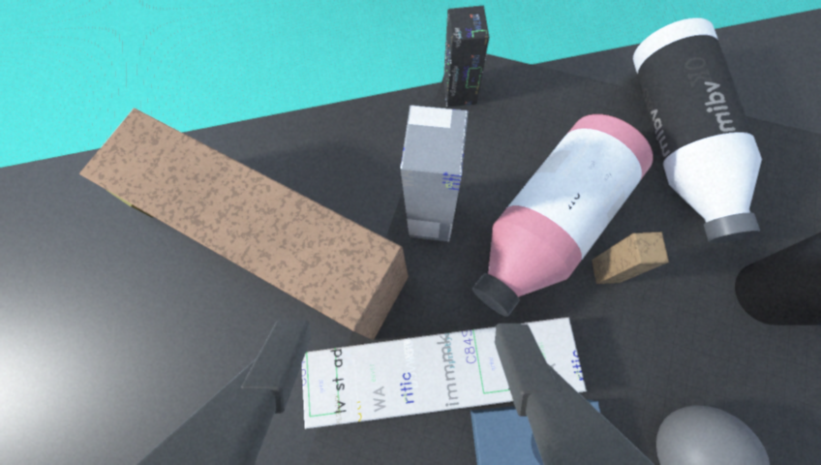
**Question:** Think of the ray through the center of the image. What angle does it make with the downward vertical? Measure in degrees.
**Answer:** 17

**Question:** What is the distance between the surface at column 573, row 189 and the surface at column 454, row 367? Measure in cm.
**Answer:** 14.2

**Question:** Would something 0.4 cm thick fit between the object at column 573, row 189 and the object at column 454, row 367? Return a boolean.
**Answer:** true

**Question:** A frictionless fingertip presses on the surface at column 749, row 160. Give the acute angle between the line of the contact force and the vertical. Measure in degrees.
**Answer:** 31

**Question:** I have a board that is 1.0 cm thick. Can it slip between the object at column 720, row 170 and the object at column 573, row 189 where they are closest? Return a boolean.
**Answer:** true

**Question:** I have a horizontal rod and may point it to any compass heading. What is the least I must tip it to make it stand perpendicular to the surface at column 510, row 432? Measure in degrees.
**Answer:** 90

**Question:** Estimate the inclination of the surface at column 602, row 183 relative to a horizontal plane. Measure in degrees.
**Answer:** 19

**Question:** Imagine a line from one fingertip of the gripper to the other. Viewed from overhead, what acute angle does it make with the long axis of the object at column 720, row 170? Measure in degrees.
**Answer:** 84

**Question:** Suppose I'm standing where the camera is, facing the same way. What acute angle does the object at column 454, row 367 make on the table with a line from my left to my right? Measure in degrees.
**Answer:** 7

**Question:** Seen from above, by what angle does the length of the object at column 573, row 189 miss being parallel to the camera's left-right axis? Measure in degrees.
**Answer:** 50

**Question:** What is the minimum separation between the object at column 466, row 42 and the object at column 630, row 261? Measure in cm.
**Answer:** 16.2

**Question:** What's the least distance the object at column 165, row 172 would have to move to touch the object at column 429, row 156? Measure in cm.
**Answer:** 2.9

